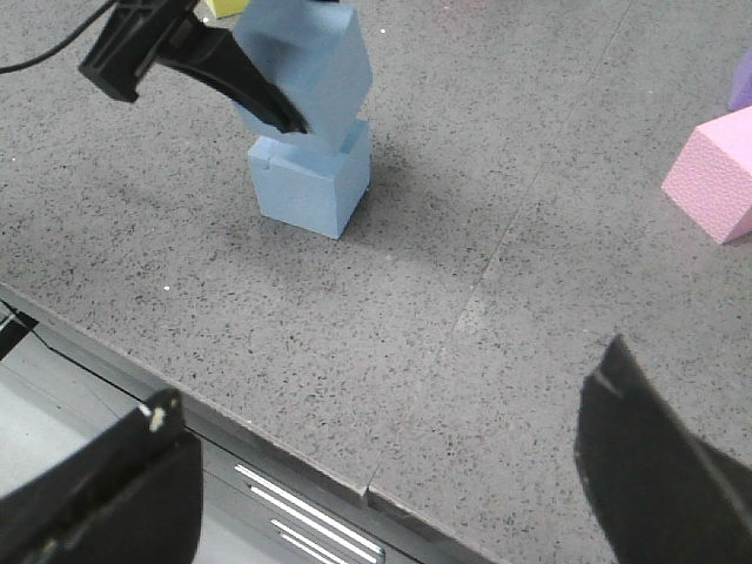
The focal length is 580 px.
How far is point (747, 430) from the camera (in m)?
0.327
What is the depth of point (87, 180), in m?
0.435
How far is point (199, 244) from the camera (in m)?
0.401
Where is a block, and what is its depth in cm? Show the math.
Position in the image: (709, 181)
Edges: (707, 122), (707, 232)
Span in pixels = 232 - 122 = 110 px
Real span: about 7.5 cm
Distance from the camera = focal length * real span / span in pixels = 580 * 7.5 / 110 = 39.5 cm
